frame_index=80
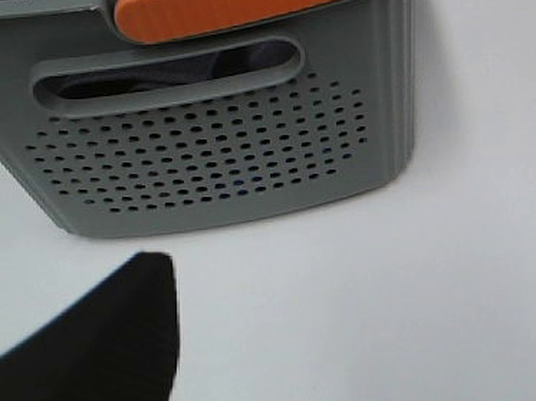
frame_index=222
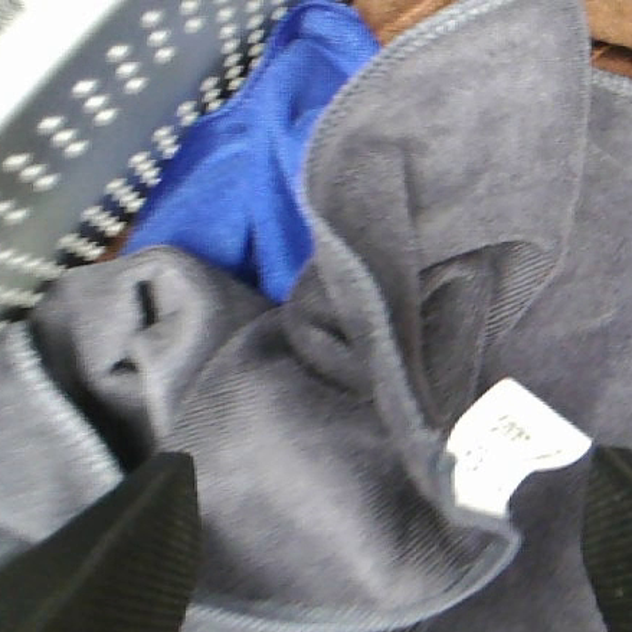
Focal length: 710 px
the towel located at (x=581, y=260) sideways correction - Right by 61 mm
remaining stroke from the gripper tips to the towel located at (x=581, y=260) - 109 mm
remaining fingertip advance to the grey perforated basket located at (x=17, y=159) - 45 mm
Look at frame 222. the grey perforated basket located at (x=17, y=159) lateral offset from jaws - Left by 74 mm
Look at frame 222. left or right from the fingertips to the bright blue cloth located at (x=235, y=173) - Left
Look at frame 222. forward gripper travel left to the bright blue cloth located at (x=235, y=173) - 120 mm
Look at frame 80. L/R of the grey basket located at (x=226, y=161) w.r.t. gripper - Left
